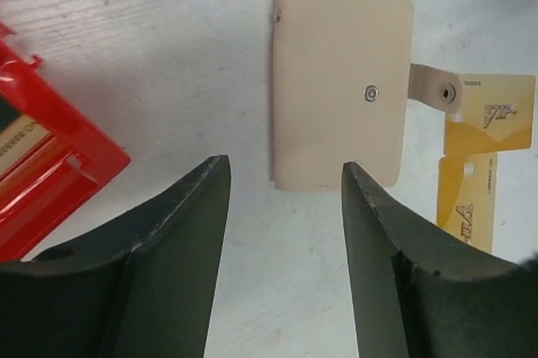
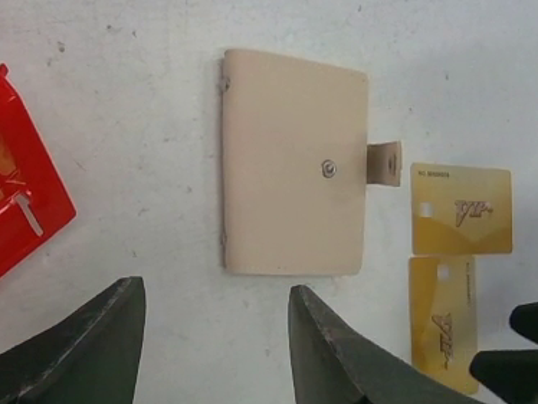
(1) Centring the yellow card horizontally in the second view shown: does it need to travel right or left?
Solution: left
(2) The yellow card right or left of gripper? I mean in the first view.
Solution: right
